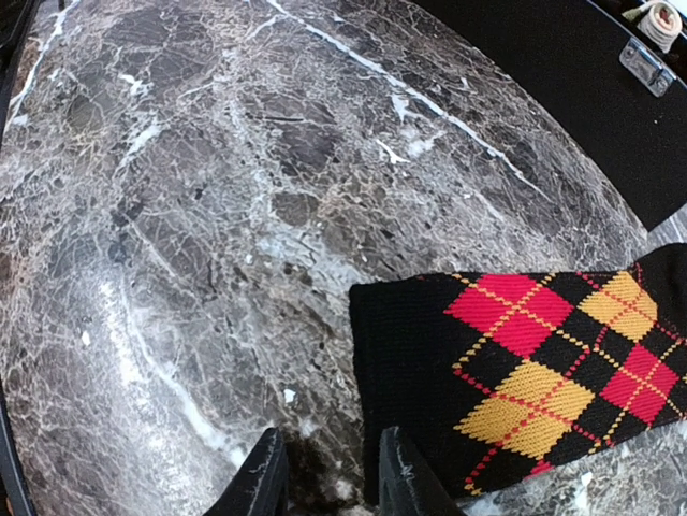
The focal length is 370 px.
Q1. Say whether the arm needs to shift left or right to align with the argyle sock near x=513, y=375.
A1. Right.

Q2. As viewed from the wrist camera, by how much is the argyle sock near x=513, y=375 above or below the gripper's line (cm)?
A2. Up 0.6 cm.

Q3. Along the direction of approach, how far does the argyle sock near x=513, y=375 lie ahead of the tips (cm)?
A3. Around 1.8 cm.

